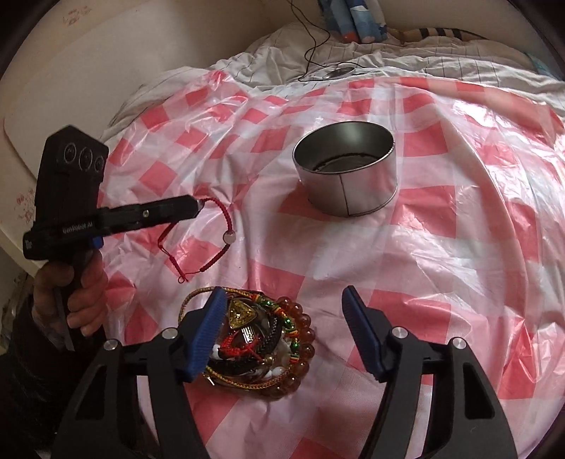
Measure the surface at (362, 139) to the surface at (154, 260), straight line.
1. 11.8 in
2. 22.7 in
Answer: 1
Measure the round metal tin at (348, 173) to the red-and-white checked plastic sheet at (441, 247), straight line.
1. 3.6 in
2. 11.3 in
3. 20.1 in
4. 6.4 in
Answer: 1
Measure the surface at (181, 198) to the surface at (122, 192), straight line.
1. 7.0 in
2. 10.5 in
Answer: 2
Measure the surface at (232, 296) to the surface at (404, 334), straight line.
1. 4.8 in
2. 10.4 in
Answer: 1
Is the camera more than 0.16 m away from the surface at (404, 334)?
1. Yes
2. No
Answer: 2
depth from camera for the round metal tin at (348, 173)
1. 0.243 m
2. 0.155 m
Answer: 2
